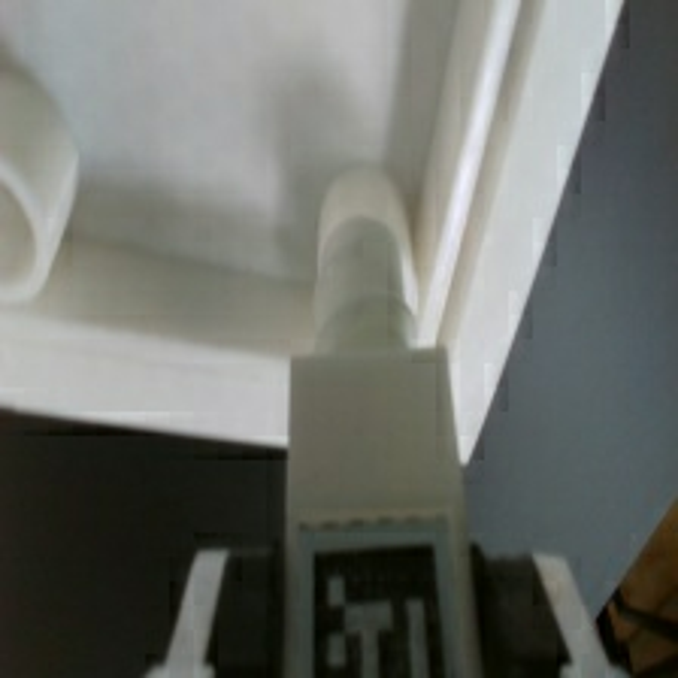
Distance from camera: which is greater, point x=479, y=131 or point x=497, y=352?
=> Point x=497, y=352.
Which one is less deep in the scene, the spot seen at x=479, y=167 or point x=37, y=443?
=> The spot seen at x=479, y=167.
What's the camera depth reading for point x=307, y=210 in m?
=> 0.171 metres.
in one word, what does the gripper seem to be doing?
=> grasping
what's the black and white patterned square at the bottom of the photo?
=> it looks like a fiducial marker mounted on the gripper.
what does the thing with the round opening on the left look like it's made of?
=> smooth white plastic, probably
